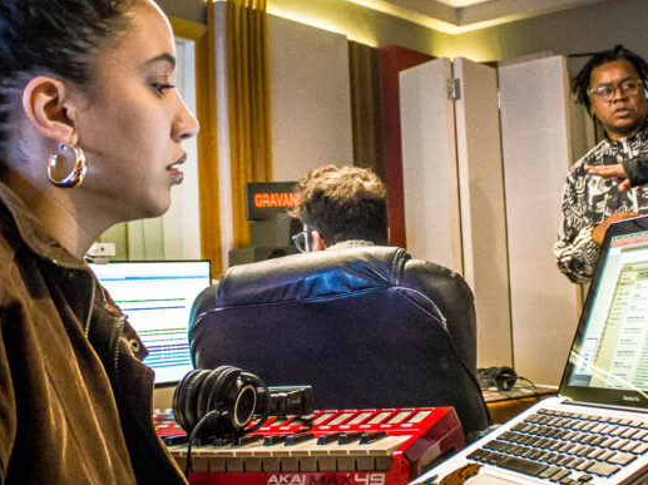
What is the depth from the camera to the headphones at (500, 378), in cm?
327.5
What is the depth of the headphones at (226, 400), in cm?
131.5
